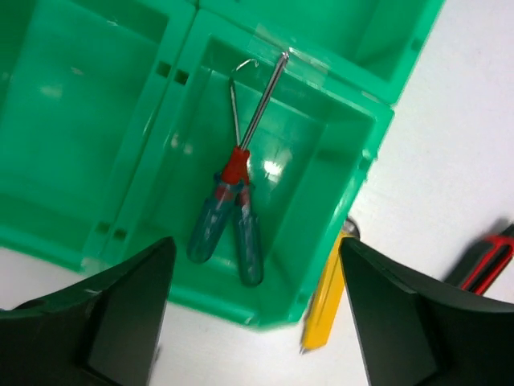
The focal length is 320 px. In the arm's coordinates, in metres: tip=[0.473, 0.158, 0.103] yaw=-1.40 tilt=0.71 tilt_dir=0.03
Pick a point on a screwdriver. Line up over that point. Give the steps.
Screwdriver: at (218, 207)
Spot straight below the gripper: (242, 209)
Offset right in the image ≈ -0.017 m
Offset up in the image ≈ 0.007 m
Image right, in the arm's axes = (cos(yaw), sin(yaw)) = (cos(-1.40), sin(-1.40)) = (0.170, -0.985)
Image up, in the arm's axes = (-sin(yaw), cos(yaw)) = (0.985, 0.170)
Move = offset right * image right + offset up * image up = -0.017 * (0.170, -0.985) + 0.007 * (0.985, 0.170) = (0.004, 0.018) m
New position = tip + move = (0.473, 0.158) + (0.004, 0.018) = (0.477, 0.176) m
Length of the move = sqrt(0.004^2 + 0.018^2) = 0.018 m
Already lined up (within 0.02 m)? 0.018 < 0.02, so yes
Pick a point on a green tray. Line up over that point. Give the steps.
Green tray: at (320, 133)
Spot straight below the gripper: (242, 209)
Offset right in the image ≈ 0.063 m
Offset up in the image ≈ 0.057 m
Image right, in the arm's axes = (cos(yaw), sin(yaw)) = (cos(-1.40), sin(-1.40)) = (0.170, -0.985)
Image up, in the arm's axes = (-sin(yaw), cos(yaw)) = (0.985, 0.170)
Move = offset right * image right + offset up * image up = 0.063 * (0.170, -0.985) + 0.057 * (0.985, 0.170) = (0.067, -0.052) m
New position = tip + move = (0.473, 0.158) + (0.067, -0.052) = (0.540, 0.106) m
Length of the move = sqrt(0.067^2 + (-0.052)^2) = 0.085 m
Already lined up (within 0.02 m)? 0.085 >= 0.02, so no
